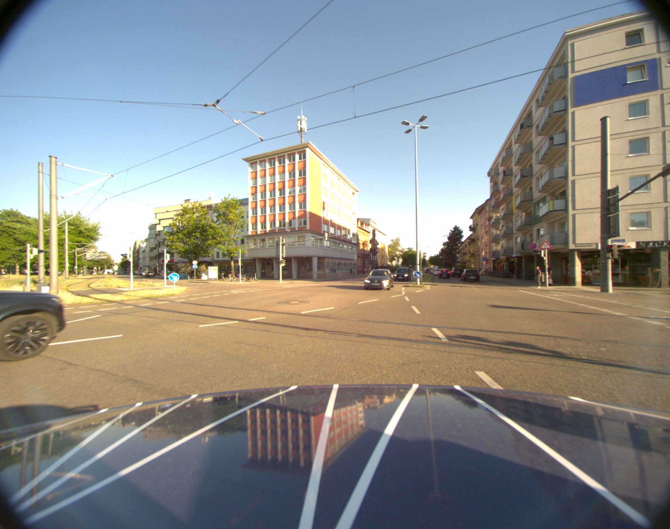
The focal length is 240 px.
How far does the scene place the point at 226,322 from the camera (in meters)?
7.39

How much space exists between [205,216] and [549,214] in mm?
51792

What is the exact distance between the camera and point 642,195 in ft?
58.0

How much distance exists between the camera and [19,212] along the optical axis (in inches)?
2228

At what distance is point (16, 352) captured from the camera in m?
3.89

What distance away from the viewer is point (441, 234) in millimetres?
50579

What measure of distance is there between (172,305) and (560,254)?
31.5 metres

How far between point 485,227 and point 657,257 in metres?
39.1

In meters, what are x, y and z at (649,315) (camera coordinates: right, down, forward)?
(10.43, 1.61, 7.83)

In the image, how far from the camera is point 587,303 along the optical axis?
10.5 meters

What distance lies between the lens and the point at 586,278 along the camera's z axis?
889 inches

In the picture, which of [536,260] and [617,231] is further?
[536,260]

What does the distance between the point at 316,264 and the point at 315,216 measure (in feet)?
28.1

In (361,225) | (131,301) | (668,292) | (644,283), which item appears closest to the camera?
(131,301)

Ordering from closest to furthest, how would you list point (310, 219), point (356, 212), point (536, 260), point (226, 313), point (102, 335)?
point (102, 335) < point (226, 313) < point (536, 260) < point (310, 219) < point (356, 212)

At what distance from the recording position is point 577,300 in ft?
38.8

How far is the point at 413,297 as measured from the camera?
12.5 m

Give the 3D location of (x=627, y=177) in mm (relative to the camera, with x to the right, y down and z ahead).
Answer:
(22329, -6873, 18056)

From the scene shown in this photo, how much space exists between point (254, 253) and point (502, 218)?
41.7 meters

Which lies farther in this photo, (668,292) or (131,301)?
(668,292)

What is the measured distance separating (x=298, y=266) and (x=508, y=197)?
34951mm

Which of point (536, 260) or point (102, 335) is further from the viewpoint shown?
point (536, 260)

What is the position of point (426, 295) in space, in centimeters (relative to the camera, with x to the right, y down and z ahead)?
(511, 162, 1339)
